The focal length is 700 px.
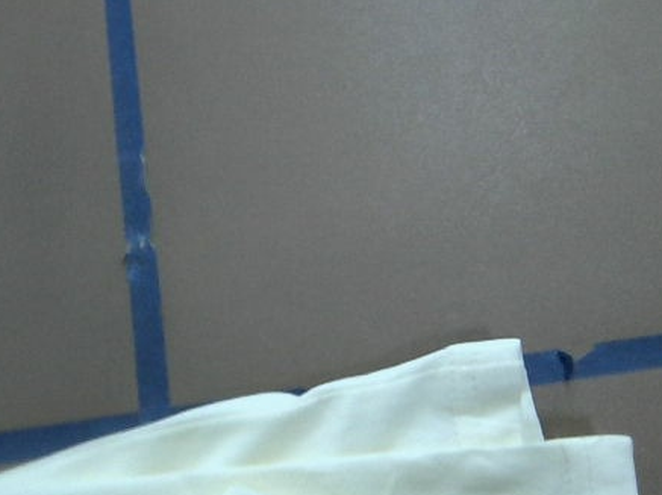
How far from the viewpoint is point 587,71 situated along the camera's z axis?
251 millimetres

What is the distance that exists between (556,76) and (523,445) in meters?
0.129

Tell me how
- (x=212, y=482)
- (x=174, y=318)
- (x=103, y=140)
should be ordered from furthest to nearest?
(x=103, y=140)
(x=174, y=318)
(x=212, y=482)

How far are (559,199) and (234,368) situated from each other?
0.396 feet

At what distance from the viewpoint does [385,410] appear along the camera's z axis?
20.9cm

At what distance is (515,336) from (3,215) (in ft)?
0.578

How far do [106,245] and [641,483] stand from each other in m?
0.181

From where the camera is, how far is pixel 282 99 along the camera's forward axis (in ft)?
0.821

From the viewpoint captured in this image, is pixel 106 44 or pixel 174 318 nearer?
pixel 174 318

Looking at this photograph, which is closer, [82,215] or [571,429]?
[571,429]

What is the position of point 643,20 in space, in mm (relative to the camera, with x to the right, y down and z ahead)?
(113, -82, 257)

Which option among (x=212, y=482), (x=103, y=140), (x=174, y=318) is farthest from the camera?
(x=103, y=140)

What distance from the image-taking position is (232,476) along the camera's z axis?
8.01 inches

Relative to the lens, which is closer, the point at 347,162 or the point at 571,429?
the point at 571,429

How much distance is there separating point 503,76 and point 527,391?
11.1 centimetres

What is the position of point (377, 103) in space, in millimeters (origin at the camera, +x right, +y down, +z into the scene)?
(17, -51, 249)

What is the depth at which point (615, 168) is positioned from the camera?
0.240 m

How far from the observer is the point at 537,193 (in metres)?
0.237

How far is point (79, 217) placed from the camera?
0.779 ft

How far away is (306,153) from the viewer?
0.243 meters

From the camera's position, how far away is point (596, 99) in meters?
0.248

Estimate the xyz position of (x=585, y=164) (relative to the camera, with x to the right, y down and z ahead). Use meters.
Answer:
(0.086, -0.028, 0.240)

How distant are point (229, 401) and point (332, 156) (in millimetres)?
90
